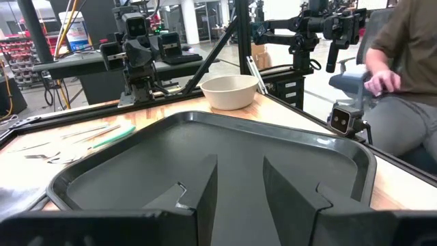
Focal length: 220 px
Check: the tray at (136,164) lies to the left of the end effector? Yep
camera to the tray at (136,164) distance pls 42 cm
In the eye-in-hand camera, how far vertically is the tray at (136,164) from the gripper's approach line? 16 cm down
